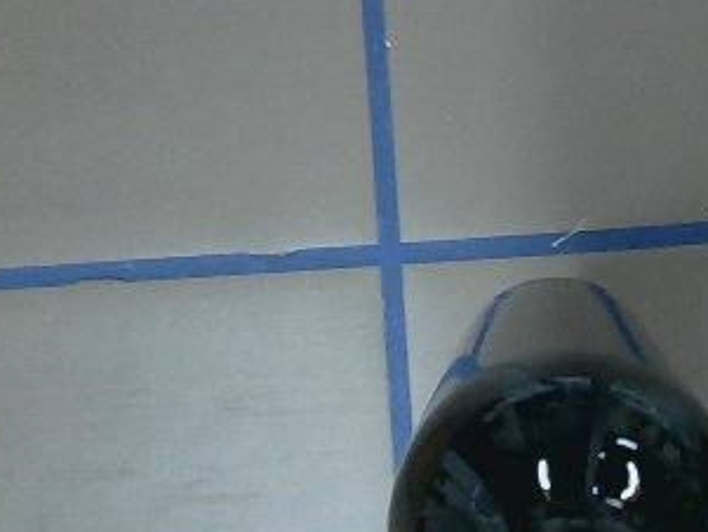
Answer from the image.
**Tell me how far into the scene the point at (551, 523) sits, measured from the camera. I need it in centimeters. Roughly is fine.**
The camera is 18 cm from the point at (551, 523).

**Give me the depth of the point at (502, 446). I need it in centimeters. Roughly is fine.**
20 cm.

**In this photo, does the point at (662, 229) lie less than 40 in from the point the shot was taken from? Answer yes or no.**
yes

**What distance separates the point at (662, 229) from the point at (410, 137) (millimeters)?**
It's about 119 mm.

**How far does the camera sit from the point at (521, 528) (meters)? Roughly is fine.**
0.18 m.

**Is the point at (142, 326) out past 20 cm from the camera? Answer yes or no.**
yes

